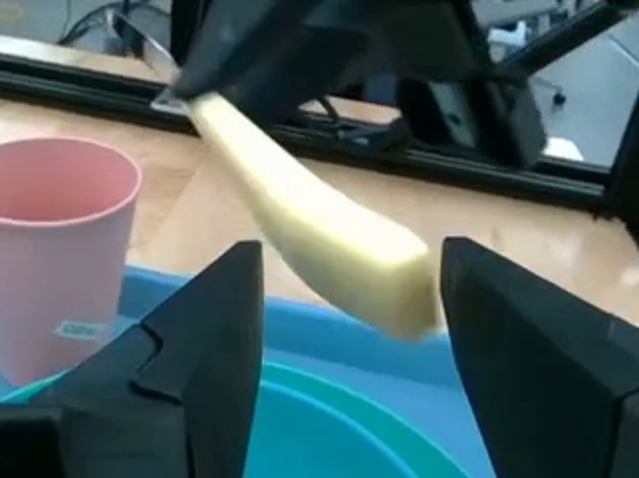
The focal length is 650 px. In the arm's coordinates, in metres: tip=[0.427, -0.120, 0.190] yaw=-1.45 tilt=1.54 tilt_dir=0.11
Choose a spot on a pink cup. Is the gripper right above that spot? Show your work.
Pink cup: pixel (46, 189)
Where the gripper would land: (346, 260)
Error right in the picture ≈ -0.117 m
Error up in the picture ≈ 0.204 m
Picture right, in the arm's axes = (cos(yaw), sin(yaw)) = (cos(-1.45), sin(-1.45)) = (0.121, -0.993)
Picture up, in the arm's axes = (-sin(yaw), cos(yaw)) = (0.993, 0.121)
Move = error right × picture right + error up × picture up = -0.117 × (0.121, -0.993) + 0.204 × (0.993, 0.121) = (0.188, 0.141) m
New position = tip + move = (0.427, -0.120) + (0.188, 0.141) = (0.615, 0.021) m
Distance to move = √(0.188² + 0.141²) = 0.235 m
Lined up (within 0.02 m)? 0.235 ≥ 0.02, so no
